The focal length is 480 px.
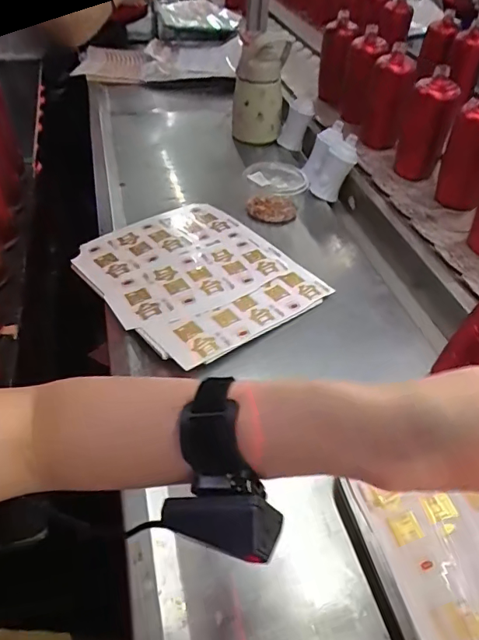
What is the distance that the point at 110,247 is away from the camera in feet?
2.309

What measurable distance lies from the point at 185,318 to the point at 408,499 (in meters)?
0.327

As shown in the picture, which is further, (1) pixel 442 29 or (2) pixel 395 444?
(1) pixel 442 29

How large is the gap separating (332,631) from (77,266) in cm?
52.3

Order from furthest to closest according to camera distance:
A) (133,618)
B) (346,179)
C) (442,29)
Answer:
(442,29)
(346,179)
(133,618)

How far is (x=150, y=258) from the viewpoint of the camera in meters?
0.696

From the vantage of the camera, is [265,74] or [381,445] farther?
[265,74]

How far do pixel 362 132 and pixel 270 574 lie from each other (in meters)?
0.939

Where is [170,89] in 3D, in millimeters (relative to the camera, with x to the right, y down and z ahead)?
(-176, -589, 1216)

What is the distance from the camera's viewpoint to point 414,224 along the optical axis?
82.2 cm

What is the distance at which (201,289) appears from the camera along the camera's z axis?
2.144ft

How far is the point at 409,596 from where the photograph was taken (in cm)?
40.1

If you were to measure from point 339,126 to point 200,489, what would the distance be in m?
0.829

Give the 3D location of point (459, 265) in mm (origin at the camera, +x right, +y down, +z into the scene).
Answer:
(338, -83, 730)

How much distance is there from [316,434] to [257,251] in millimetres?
500

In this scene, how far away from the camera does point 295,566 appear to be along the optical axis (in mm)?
419

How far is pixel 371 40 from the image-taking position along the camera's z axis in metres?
1.093

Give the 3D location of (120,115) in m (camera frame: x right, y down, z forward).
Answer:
(-0.286, -0.489, 1.140)

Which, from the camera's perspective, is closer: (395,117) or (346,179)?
(346,179)

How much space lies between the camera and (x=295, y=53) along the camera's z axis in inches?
70.75

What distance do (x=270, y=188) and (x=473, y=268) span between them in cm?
35.4

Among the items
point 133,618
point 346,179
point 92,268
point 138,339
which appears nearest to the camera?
point 133,618

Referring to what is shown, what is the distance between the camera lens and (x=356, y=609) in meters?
0.399
